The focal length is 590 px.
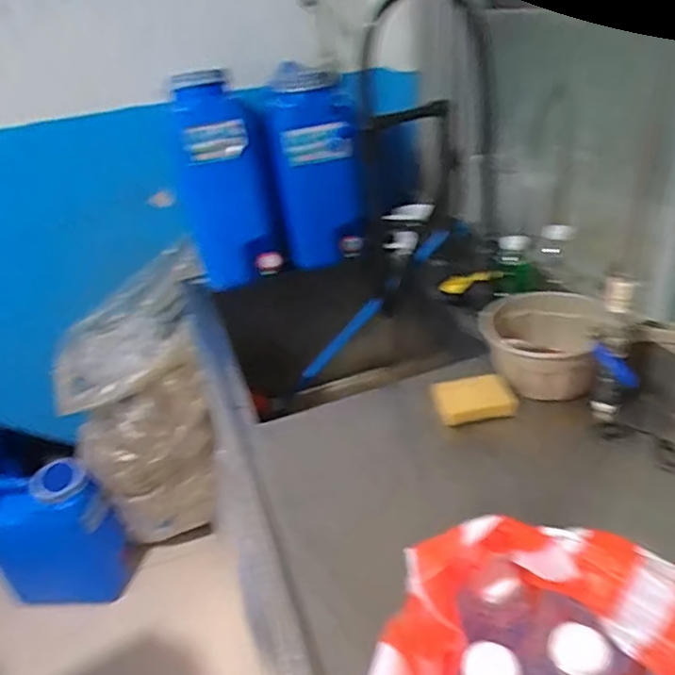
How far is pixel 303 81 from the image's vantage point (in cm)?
138.8

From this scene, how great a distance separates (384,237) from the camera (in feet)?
4.785

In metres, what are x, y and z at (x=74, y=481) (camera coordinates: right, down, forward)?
(-0.694, 0.379, 1.548)

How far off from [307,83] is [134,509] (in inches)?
48.24

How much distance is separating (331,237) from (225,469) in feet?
2.396

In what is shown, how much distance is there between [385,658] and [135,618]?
62.83 inches

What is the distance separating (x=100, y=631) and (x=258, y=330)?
1.007m

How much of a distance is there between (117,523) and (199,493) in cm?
25.1

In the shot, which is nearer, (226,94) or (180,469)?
(226,94)

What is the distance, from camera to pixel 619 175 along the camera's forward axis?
107.2 cm

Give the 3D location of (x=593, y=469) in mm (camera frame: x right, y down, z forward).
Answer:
(353, 181, 810)

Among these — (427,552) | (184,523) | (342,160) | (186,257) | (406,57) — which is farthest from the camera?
(184,523)

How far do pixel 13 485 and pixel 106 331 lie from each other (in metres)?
0.474

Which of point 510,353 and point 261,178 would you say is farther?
point 261,178

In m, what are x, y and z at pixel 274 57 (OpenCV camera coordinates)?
(-0.144, -0.643, 1.347)

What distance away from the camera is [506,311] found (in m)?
0.949

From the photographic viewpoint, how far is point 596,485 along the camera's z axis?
0.803 m

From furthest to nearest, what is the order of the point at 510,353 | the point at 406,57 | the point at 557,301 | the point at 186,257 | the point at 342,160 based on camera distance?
the point at 186,257, the point at 406,57, the point at 342,160, the point at 557,301, the point at 510,353

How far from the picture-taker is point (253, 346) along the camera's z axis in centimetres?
149.9

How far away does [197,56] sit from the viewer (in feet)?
4.267

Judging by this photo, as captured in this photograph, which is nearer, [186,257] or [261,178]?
[261,178]

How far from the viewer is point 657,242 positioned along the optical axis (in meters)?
0.869

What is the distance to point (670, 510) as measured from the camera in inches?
29.60
